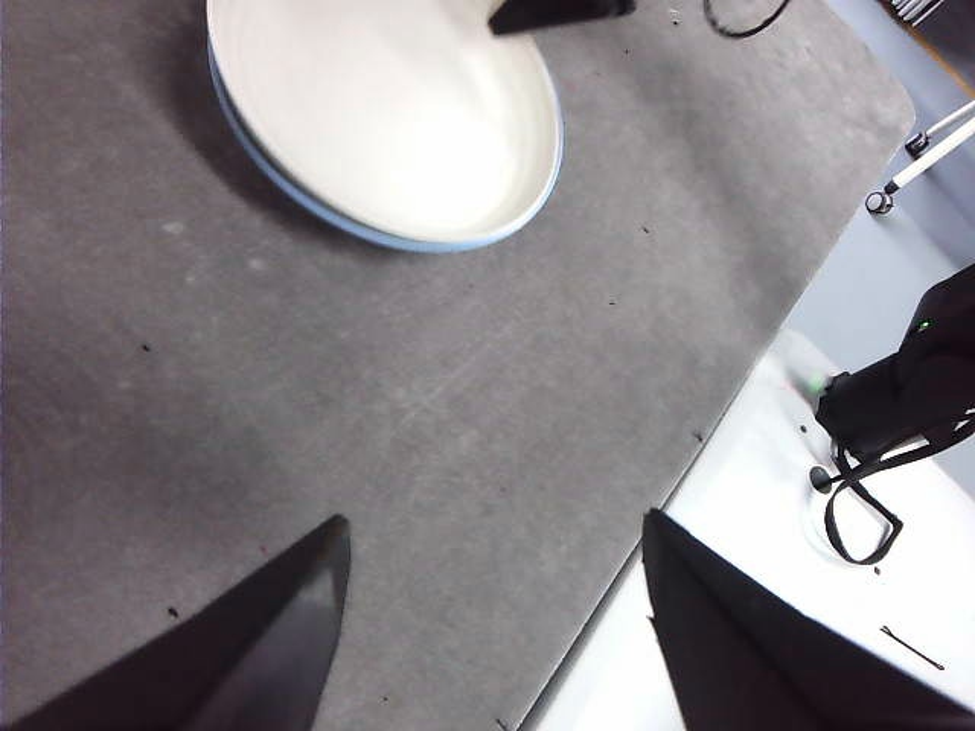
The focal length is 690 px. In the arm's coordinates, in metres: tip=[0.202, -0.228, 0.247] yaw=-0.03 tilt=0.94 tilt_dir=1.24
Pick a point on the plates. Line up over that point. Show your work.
Plates: pixel (389, 107)
Going straight down, the gripper lands at: (310, 674)
Gap right in the picture ≈ 0.001 m
Gap up in the picture ≈ 0.316 m
Picture right, in the arm's axes = (cos(yaw), sin(yaw)) = (cos(-0.03), sin(-0.03)) = (1.000, -0.030)
Picture up, in the arm's axes = (-sin(yaw), cos(yaw)) = (0.030, 1.000)
Move = gap right * picture right + gap up * picture up = 0.001 * (1.000, -0.030) + 0.316 * (0.030, 1.000) = (0.010, 0.316) m
Target = tip + move = (0.202, -0.228) + (0.010, 0.316) = (0.212, 0.088) m
Length of the move = sqrt(0.010^2 + 0.316^2) = 0.316 m
Lined up before the move (within 0.02 m)? 0.316 >= 0.02, so no
